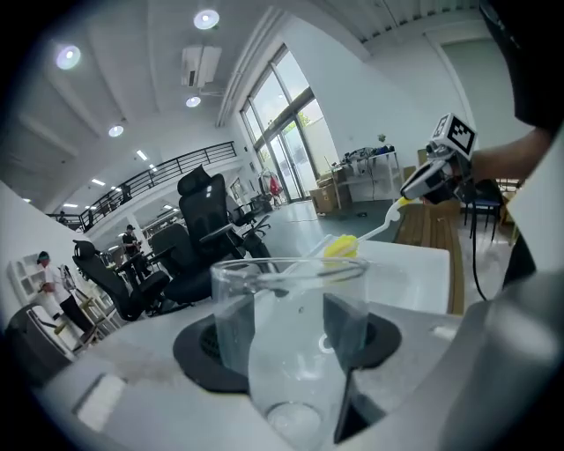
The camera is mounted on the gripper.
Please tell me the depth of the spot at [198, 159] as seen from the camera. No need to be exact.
around 4.4m
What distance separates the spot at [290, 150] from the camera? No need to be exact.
around 3.6m
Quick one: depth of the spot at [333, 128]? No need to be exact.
around 2.1m
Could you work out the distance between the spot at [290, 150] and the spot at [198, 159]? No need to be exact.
around 3.8m
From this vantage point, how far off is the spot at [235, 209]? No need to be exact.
around 2.2m
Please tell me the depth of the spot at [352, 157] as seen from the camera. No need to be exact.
around 1.6m
